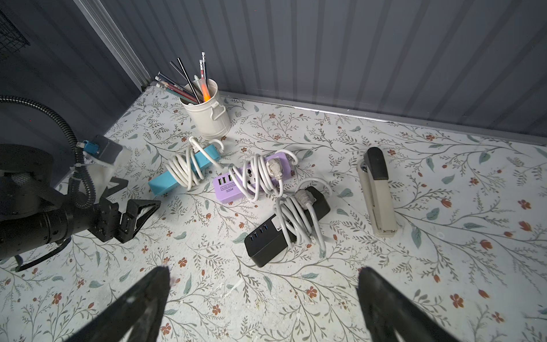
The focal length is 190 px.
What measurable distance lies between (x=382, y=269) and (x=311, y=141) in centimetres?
27.7

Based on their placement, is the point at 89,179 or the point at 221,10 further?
the point at 221,10

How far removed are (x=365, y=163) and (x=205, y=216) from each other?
347 millimetres

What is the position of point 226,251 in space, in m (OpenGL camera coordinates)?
(-0.093, -0.144, -0.373)

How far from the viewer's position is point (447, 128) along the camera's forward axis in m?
0.45

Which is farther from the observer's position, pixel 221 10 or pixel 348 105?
pixel 348 105

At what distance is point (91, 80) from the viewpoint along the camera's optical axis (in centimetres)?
58.3

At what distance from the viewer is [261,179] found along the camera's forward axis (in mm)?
375

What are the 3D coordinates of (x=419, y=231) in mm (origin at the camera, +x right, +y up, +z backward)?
(256, -98, -353)

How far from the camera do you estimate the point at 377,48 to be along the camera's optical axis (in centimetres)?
40.0

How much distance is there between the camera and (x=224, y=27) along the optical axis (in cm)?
47.1

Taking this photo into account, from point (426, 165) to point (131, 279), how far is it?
625mm

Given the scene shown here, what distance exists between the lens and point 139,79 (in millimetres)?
707

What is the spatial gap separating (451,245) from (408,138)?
8.46 inches

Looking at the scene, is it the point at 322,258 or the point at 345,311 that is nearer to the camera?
the point at 345,311

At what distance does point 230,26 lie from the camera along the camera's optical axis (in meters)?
0.47

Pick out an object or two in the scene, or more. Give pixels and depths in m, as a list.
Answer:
- cream pencil cup (206,115): 0.446 m
- beige stapler (377,193): 0.349 m

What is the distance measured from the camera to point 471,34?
339mm
